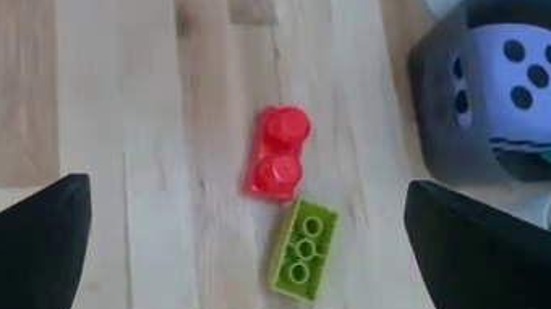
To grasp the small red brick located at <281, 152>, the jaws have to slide right.
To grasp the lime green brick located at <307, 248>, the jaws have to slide right.
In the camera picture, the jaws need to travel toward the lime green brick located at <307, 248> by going down.
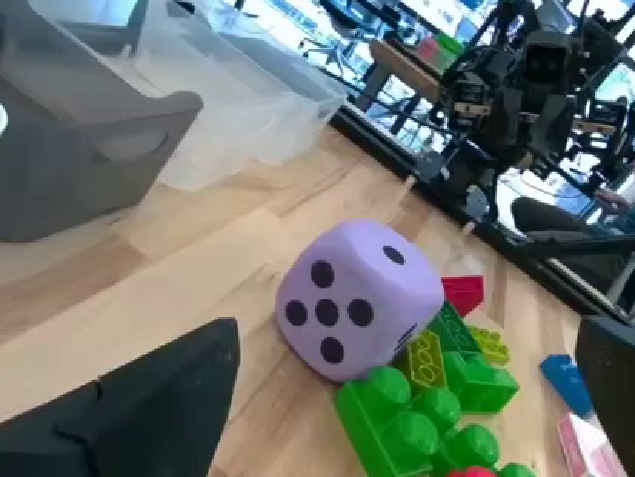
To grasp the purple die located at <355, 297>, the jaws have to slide left.
